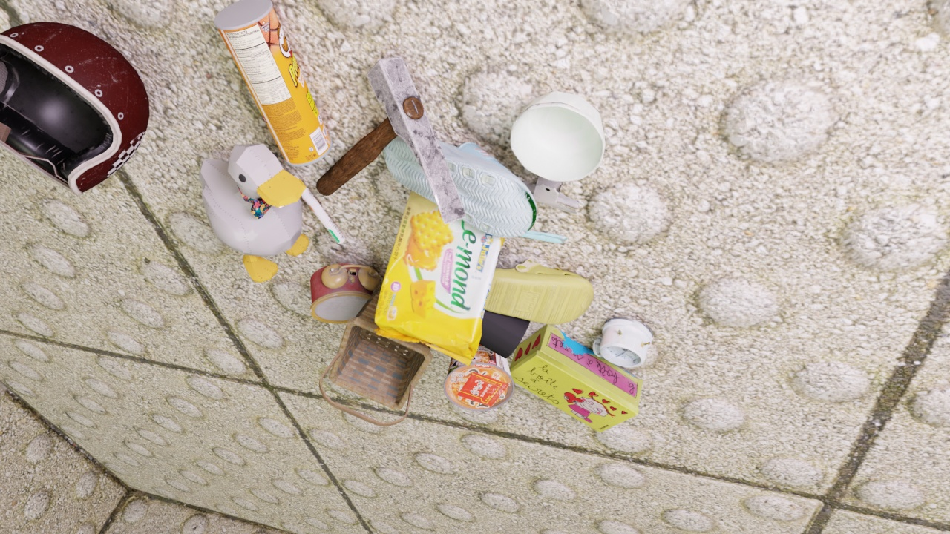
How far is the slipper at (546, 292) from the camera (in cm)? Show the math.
Edge pixels: (492, 278), (592, 301)
Real size across the view: about 16.0 cm
Size in pixels = sqrt((592 - 492)^2 + (301 - 278)^2) = 103 px
Focal length: about 680 px
Depth = focal length * real size / size in pixels = 680 * 16.0 / 103 = 105.6 cm
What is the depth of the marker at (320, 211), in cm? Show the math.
Edge pixels: (303, 191), (343, 243)
Real size across the view: about 11.0 cm
Size in pixels = sqrt((343 - 303)^2 + (243 - 191)^2) = 66 px
Depth = focal length * real size / size in pixels = 680 * 11.0 / 66 = 113.3 cm
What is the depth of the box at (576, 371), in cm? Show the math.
Edge pixels: (519, 345), (634, 416)
Real size across the view: about 24.6 cm
Size in pixels = sqrt((634 - 519)^2 + (416 - 345)^2) = 135 px
Depth = focal length * real size / size in pixels = 680 * 24.6 / 135 = 123.9 cm
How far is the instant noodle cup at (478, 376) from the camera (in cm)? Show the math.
Edge pixels: (444, 383), (513, 383)
Real size across the view: about 12.6 cm
Size in pixels = 513 - 444 = 69 px
Depth = focal length * real size / size in pixels = 680 * 12.6 / 69 = 124.2 cm
